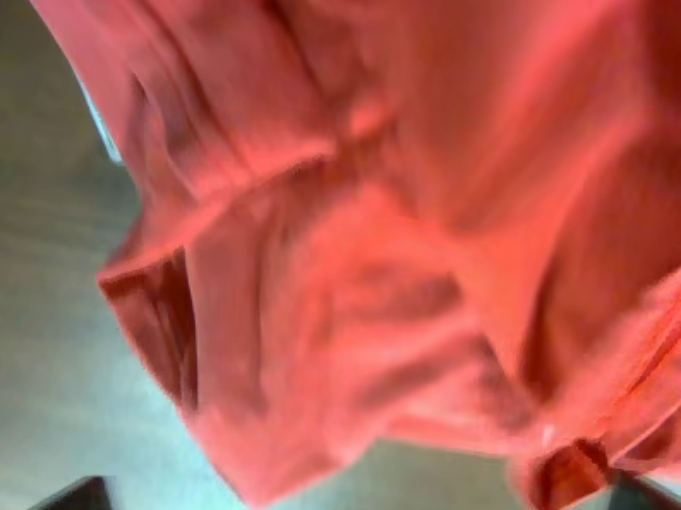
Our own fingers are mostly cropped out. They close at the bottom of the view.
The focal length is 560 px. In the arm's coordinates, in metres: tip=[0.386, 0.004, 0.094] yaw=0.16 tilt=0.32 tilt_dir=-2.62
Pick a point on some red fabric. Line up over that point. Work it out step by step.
Red fabric: at (522, 237)
Going straight down, the gripper lands at: (450, 272)
Offset right in the picture ≈ 0.018 m
Offset up in the picture ≈ 0.017 m
Picture right, in the arm's axes = (cos(yaw), sin(yaw)) = (cos(0.16), sin(0.16)) = (0.987, 0.159)
Picture up, in the arm's axes = (-sin(yaw), cos(yaw)) = (-0.159, 0.987)
Move = offset right × picture right + offset up × picture up = 0.018 × (0.987, 0.159) + 0.017 × (-0.159, 0.987) = (0.015, 0.020) m
Target = tip + move = (0.386, 0.004) + (0.015, 0.020) = (0.401, 0.024) m
Length of the move = √(0.015² + 0.020²) = 0.025 m
Lined up before the move (within 0.02 m)? 0.025 ≥ 0.02, so no
